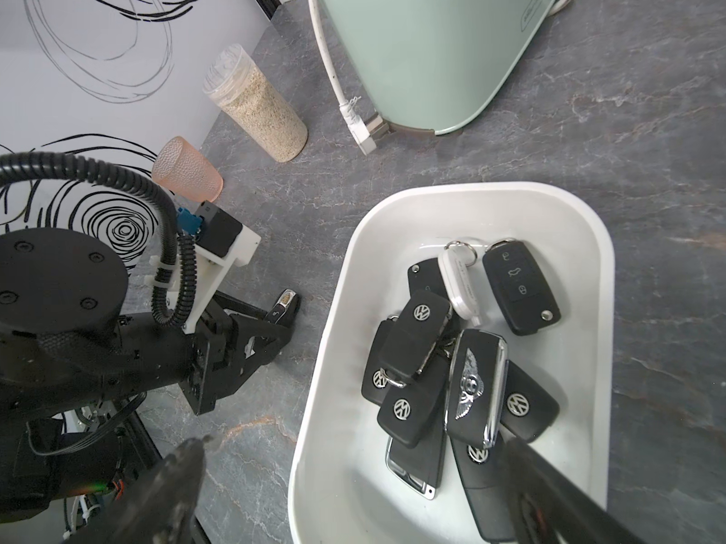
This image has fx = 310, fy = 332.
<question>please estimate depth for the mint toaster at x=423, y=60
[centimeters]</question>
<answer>23.7 centimeters</answer>
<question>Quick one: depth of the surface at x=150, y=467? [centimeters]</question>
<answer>34.8 centimeters</answer>
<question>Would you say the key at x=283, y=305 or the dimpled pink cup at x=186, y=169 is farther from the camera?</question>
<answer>The dimpled pink cup</answer>
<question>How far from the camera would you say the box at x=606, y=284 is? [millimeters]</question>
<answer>157 millimeters</answer>
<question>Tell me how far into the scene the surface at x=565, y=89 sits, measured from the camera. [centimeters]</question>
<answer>27.2 centimeters</answer>
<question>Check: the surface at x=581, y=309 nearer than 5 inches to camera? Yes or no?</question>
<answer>No</answer>
